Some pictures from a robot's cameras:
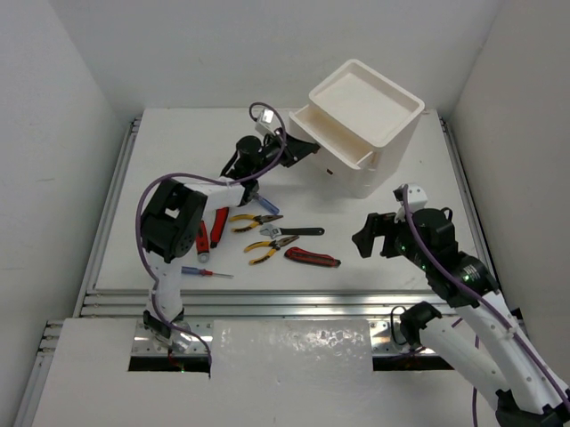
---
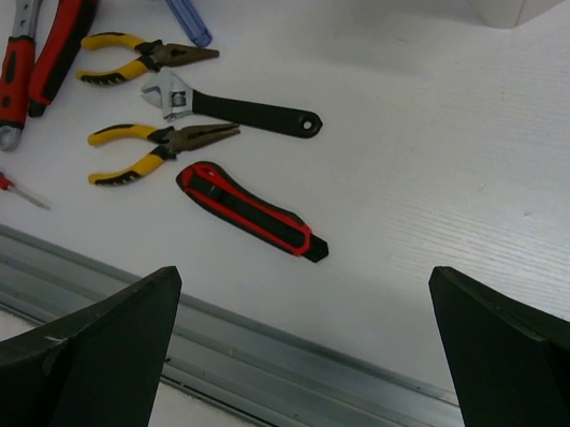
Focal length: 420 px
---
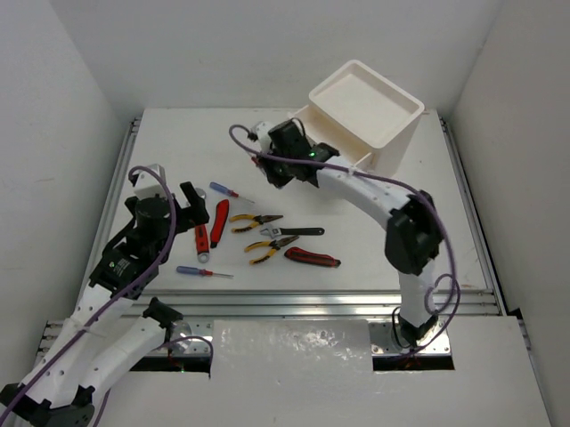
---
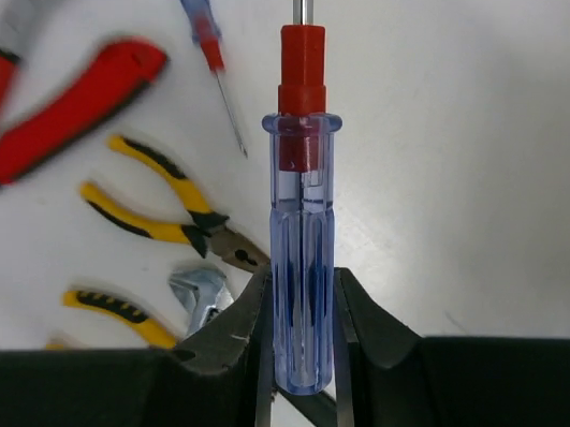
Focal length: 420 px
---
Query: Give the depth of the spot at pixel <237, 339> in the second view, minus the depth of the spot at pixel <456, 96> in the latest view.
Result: 0.076 m
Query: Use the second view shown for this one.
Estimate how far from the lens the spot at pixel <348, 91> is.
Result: approximately 0.370 m
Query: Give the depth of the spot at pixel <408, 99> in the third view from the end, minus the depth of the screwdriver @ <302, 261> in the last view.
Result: 0.230 m
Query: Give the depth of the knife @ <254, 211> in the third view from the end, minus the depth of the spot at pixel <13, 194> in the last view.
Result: 0.063 m
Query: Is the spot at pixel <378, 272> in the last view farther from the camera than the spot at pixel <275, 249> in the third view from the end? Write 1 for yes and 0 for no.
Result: 0
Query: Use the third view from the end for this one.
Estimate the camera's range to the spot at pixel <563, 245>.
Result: approximately 0.302 m
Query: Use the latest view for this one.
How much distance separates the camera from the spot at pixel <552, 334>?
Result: approximately 0.310 m
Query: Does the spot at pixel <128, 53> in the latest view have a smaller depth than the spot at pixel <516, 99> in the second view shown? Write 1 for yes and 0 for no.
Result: 1
